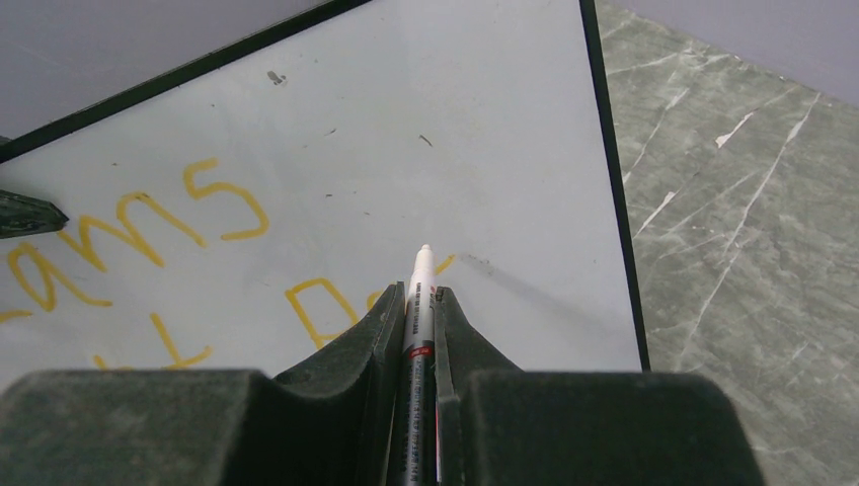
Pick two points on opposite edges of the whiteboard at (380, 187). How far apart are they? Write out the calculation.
Actual size ≈ 25.1 cm
Edge pixels: (35, 196), (610, 182)
Apparent size = √((610 − 35)² + (196 − 182)²) = 575 px
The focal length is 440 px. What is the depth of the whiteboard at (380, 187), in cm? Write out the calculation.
Depth = focal length × actual size ÷ apparent size = 440 × 25.1 ÷ 575 = 19.2 cm
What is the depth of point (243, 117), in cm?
17.5
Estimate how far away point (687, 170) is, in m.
0.387
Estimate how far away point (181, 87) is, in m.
0.167
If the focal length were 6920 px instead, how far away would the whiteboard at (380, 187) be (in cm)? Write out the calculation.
Depth = focal length × actual size ÷ apparent size = 6920 × 25.1 ÷ 575 = 302.1 cm
